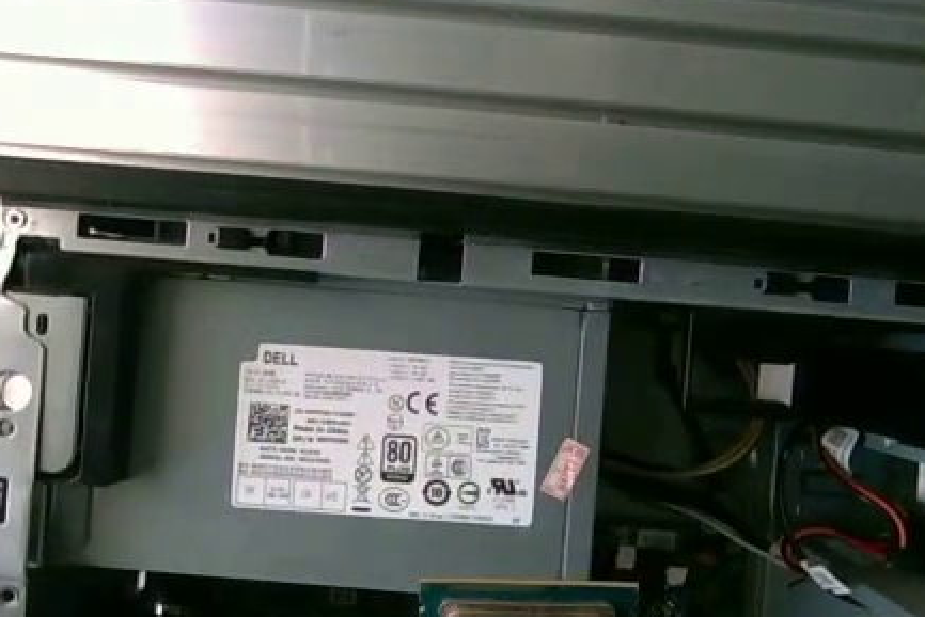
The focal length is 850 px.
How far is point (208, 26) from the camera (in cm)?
37.5
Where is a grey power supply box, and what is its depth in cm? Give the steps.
Position in the image: (345, 436)
Edges: (135, 418), (583, 452)
Span in pixels = sqrt((583 - 135)**2 + (452 - 418)**2) = 449 px
True span ~ 11.5 cm
Distance = focal length * true span / span in pixels = 850 * 11.5 / 449 = 21.8 cm
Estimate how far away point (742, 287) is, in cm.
21.0
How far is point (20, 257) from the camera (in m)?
0.21
